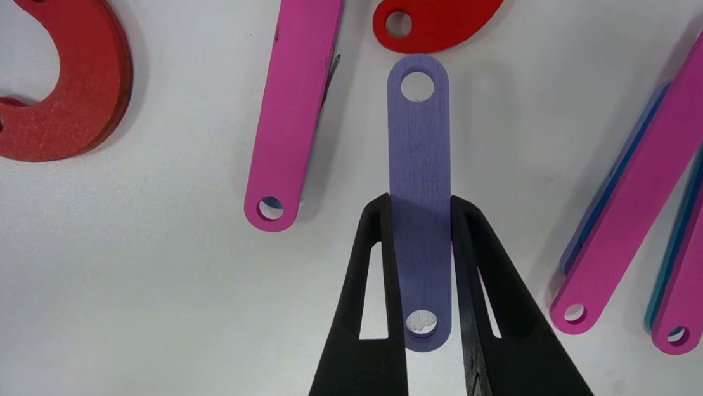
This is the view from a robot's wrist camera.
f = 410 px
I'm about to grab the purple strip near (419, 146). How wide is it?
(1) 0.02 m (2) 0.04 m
(1) 0.02 m
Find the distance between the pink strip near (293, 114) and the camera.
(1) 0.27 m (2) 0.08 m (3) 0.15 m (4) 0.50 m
(3) 0.15 m
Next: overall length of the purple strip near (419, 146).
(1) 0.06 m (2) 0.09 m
(2) 0.09 m
